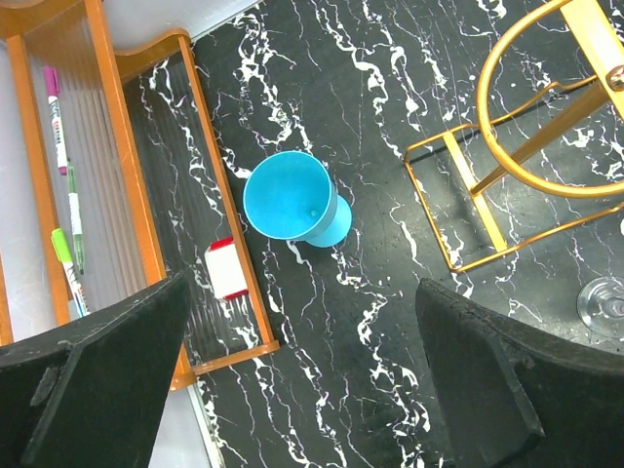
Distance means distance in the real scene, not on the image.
Input: How far would I have to move to get from the point at (x=398, y=72) to the point at (x=417, y=412) in a straight line?
Output: 43 centimetres
Input: Work out whether the point at (x=185, y=225) or the point at (x=417, y=412) is the more distant one.
Output: the point at (x=185, y=225)
Input: I need to know: is the point at (x=328, y=327) over 68 centimetres from the camera?
Output: no
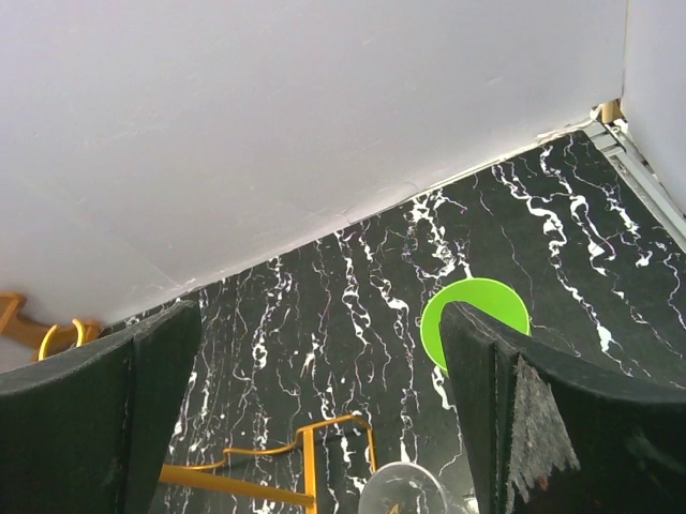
Input: How far would I have to move to get from the point at (x=488, y=318) to the point at (x=167, y=321) in a straight line?
Output: 9 centimetres
Input: Work out whether the point at (x=449, y=124) or the point at (x=489, y=496) is the more distant one.
Output: the point at (x=449, y=124)
Input: I need to know: is the point at (x=167, y=321) over 20 centimetres from the camera?
Output: no
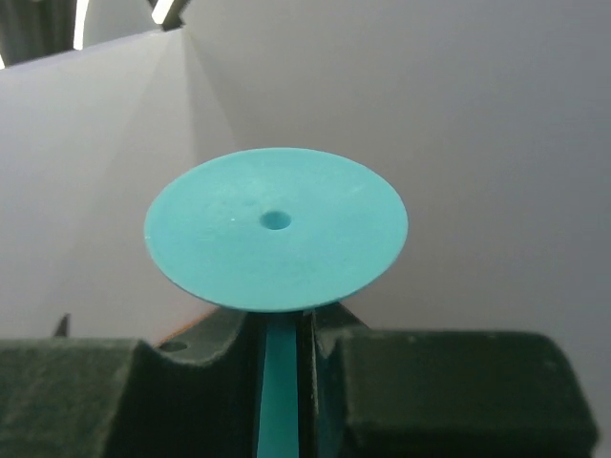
Input: How far would I have to move to get from the point at (x=151, y=241) to the point at (x=149, y=19) in a straight line?
Output: 111 centimetres
Input: Work out whether the point at (x=149, y=19) or the point at (x=441, y=103) is the more distant one.
Output: the point at (x=149, y=19)
Input: I need to know: is the point at (x=420, y=159) over 100 centimetres from the camera?
Output: no
